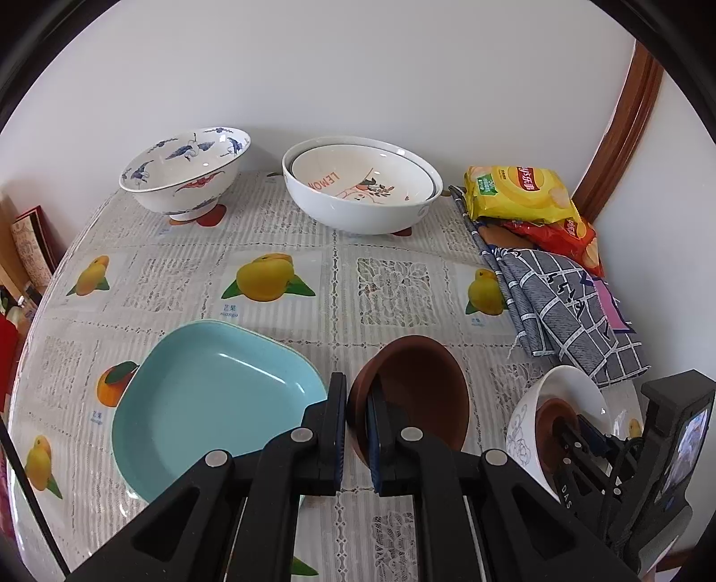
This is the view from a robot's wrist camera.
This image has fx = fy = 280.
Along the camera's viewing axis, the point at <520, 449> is 15.6cm out.
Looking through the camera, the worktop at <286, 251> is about 28.5cm away.
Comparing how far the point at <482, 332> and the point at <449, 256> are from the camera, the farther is the point at <449, 256>.
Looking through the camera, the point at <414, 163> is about 34.1cm away.
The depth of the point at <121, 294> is 22.1cm.
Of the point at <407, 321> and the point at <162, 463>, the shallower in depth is the point at <162, 463>.
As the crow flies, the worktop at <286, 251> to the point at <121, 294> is 19.7cm.
